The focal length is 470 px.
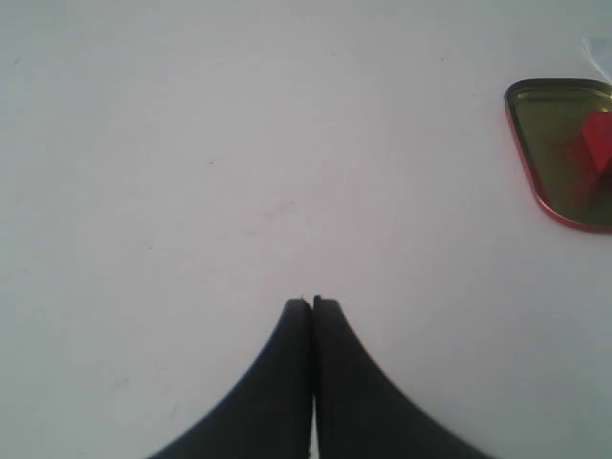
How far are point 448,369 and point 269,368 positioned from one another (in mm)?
180

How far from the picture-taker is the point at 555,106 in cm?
38.4

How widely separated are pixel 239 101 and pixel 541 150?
241mm

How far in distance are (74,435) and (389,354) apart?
16.0 centimetres

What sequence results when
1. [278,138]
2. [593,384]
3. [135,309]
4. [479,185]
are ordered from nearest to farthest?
[593,384] < [135,309] < [479,185] < [278,138]

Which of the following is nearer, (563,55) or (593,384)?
(593,384)

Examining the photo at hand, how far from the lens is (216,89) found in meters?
0.419

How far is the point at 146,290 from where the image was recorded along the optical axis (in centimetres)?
27.8

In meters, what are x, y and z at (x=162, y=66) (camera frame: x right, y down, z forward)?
(-0.134, -0.134, 0.446)

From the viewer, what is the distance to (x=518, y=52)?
44.4 cm

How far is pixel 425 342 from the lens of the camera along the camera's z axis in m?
0.246

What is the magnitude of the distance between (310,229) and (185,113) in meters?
0.169

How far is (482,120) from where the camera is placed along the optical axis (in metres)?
0.379

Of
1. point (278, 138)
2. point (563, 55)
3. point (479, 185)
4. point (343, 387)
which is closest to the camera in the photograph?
point (343, 387)

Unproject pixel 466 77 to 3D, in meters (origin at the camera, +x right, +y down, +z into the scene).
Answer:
(0.143, -0.115, 0.420)

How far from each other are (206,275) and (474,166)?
204 mm

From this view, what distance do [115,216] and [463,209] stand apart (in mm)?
234

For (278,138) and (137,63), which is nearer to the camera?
(278,138)

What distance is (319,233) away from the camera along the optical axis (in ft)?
0.992

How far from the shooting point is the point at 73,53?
1.536 feet

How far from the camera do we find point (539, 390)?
0.757ft

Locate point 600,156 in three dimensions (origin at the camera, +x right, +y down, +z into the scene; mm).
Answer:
(206, -36, 332)
